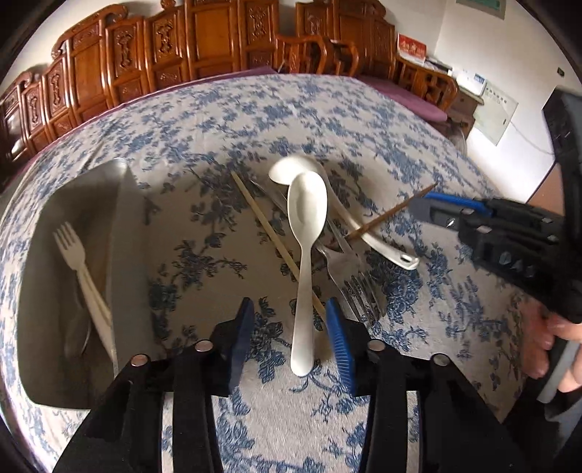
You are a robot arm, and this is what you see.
the surface at x=215, y=294 observed depth	6.0 inches
the surface at x=158, y=316 distance from lens	5.4 inches
camera depth of the surface at x=164, y=377	2.5 inches
further back: the surface at x=477, y=181 or the surface at x=350, y=249	The surface at x=477, y=181
the surface at x=347, y=251/the surface at x=262, y=102 closer to camera	The surface at x=347, y=251
straight-line distance the surface at x=347, y=251 to the surface at x=477, y=181	13.1 inches
